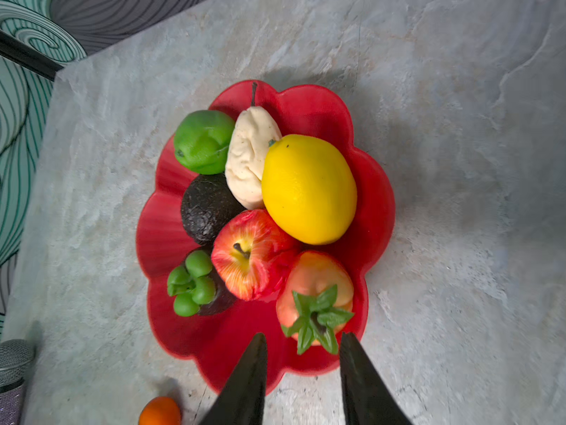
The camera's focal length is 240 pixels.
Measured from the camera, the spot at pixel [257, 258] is eighteen centimetres away.
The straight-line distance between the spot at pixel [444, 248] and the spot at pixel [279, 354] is fifteen centimetres.
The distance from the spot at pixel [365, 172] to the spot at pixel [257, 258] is ten centimetres.
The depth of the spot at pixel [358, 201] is eighteen centimetres.
